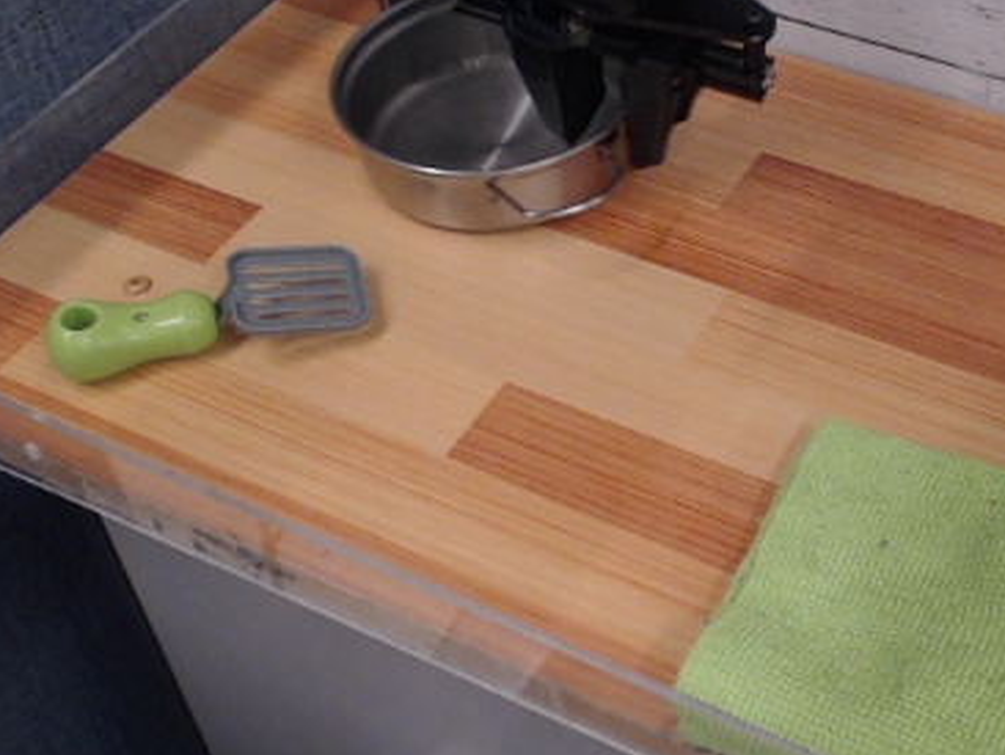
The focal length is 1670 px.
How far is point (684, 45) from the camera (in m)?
0.47
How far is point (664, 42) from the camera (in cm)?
47.2
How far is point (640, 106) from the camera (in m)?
0.49
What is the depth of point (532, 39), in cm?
48.2
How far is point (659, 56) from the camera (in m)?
0.47
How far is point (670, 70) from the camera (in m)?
0.47
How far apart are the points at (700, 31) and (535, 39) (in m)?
0.05
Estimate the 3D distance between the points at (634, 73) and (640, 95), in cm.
0.9
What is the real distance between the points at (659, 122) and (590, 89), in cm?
4.4
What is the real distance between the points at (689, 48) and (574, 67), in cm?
4.4
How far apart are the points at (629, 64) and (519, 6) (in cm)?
3.8
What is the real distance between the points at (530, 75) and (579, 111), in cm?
2.9
